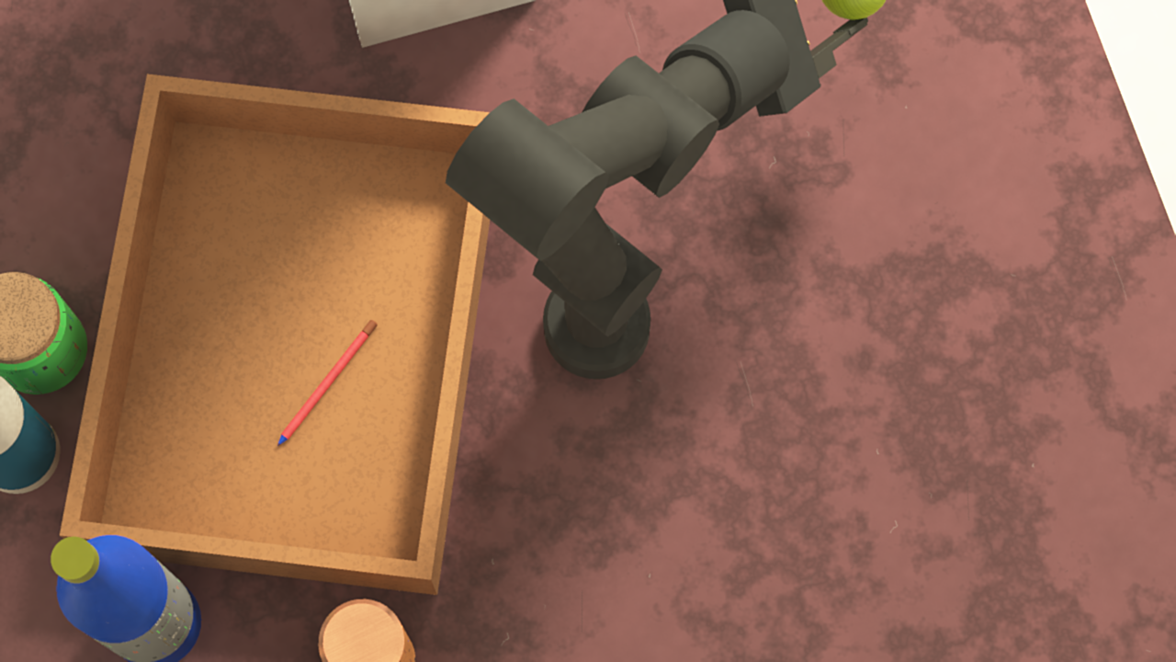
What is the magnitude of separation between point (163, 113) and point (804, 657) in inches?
28.05

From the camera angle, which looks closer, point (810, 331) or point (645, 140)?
point (645, 140)

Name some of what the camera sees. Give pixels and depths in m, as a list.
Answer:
- pen (327, 382): 1.850 m

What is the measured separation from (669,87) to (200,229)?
54.0 cm

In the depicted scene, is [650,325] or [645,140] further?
[650,325]

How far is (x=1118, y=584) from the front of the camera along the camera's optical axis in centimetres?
181.3

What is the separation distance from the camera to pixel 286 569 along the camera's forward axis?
1778 mm

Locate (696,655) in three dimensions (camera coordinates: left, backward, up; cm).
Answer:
(-8.9, -179.7, -26.6)

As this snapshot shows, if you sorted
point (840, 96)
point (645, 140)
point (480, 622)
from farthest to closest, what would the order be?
point (840, 96)
point (480, 622)
point (645, 140)

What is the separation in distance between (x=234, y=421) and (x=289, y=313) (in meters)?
0.105

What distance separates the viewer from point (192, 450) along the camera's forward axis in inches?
72.52

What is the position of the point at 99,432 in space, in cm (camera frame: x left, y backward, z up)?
(39.9, -178.5, -8.3)

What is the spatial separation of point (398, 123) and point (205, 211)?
0.190 metres

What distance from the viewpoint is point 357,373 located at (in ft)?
6.103

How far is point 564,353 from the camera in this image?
72.12 inches

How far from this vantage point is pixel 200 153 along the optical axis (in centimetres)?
191.6

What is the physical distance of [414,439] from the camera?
1.844 m

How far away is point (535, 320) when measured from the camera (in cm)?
187.6
